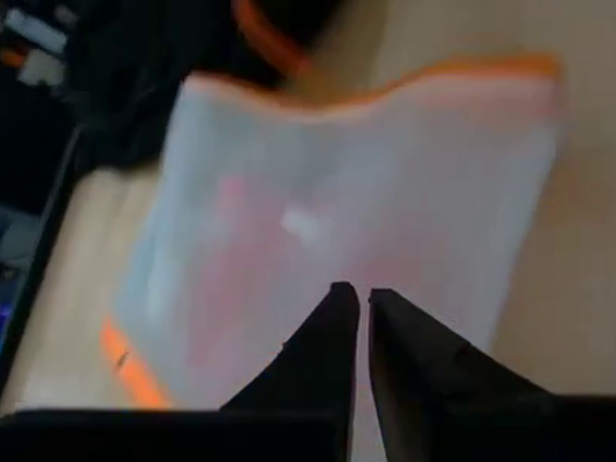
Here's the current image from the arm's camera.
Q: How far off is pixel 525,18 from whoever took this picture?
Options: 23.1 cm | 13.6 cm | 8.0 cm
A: 23.1 cm
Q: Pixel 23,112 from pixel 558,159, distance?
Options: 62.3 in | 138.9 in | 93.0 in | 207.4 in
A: 138.9 in
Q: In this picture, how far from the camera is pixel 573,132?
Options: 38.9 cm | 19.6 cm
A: 19.6 cm
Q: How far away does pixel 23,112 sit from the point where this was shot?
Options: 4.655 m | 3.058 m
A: 3.058 m
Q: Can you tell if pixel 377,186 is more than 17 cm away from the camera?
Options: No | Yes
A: Yes
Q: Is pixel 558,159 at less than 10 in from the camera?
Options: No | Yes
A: Yes
